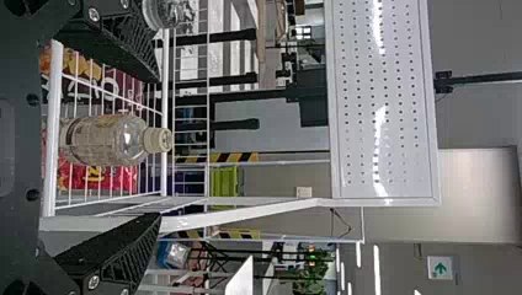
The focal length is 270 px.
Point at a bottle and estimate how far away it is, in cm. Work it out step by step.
Position in the image: (104, 140)
Edges: (59, 140), (171, 140)
Size in the image = 171 − 59 = 112 px
Physical size ≈ 12.9 cm
Depth = focal length × physical size ÷ size in the image = 270 × 12.9 ÷ 112 = 31.1 cm
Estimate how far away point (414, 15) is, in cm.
50.7
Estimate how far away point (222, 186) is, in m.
1.896
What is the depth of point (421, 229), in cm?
193.3
